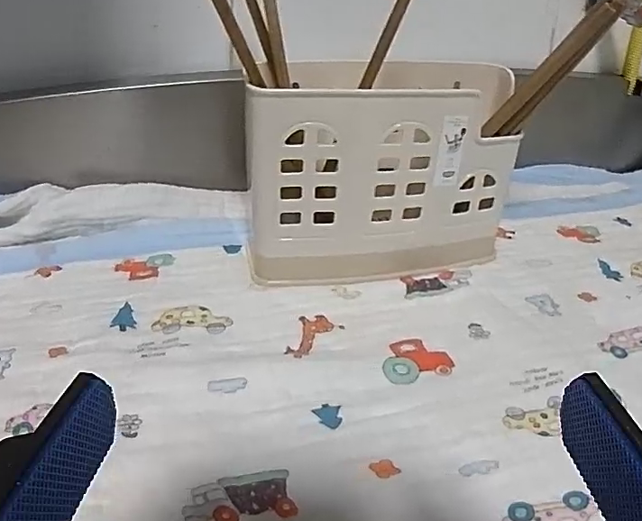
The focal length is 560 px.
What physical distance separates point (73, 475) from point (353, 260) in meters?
0.310

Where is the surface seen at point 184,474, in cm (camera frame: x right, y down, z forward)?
(-6.8, 10.7, 25.7)

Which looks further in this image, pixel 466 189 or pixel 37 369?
pixel 466 189

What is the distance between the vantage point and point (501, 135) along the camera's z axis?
36.5 cm

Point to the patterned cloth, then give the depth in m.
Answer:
(296, 387), 0.311 m

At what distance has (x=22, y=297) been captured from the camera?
1.165ft

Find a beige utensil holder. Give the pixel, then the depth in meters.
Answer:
(379, 171), 0.354 meters

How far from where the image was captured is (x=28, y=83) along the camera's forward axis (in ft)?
1.298

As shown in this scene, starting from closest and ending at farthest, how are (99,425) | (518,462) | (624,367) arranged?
(99,425)
(518,462)
(624,367)

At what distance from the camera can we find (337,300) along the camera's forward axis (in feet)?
1.247

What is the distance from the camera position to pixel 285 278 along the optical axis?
391 mm

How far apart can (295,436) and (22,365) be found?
173 mm

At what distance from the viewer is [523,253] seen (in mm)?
438

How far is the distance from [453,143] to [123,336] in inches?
9.71

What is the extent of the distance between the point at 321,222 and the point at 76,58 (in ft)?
0.795

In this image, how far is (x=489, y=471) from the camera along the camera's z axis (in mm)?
266

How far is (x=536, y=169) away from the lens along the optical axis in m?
0.554

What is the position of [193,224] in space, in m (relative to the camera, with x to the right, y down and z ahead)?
(-0.102, -0.028, 0.436)

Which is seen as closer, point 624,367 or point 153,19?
point 624,367
